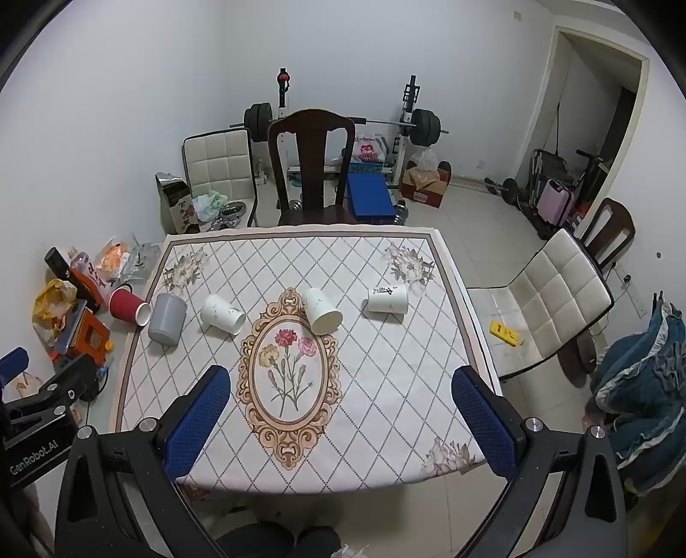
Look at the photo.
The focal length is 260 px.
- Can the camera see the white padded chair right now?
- yes
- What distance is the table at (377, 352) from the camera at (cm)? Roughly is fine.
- approx. 56 cm
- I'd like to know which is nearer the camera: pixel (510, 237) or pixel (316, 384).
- pixel (316, 384)
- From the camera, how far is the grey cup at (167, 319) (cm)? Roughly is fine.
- approx. 50 cm
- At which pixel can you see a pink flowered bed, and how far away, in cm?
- pink flowered bed not found
